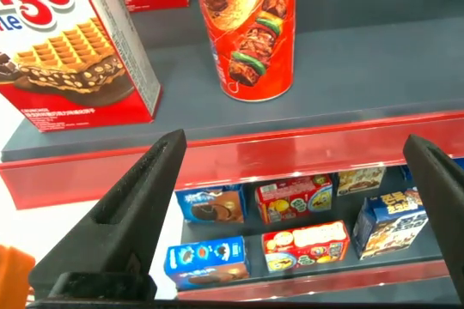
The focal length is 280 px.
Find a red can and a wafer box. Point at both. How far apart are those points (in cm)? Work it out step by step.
Red can: pixel (250, 24), depth: about 18.2 cm
Wafer box: pixel (78, 81), depth: about 18.8 cm
Difference in the image plane: about 12.2 cm
Depth difference = 18.8 - 18.2 = 0.6 cm
Straight-line distance = sqrt(difference in the image plane^2 + depth difference^2) = sqrt(12.2^2 + 0.6^2) = 12.2 cm
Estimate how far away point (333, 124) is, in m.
0.22
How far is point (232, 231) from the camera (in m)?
0.57
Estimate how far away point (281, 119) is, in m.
0.21
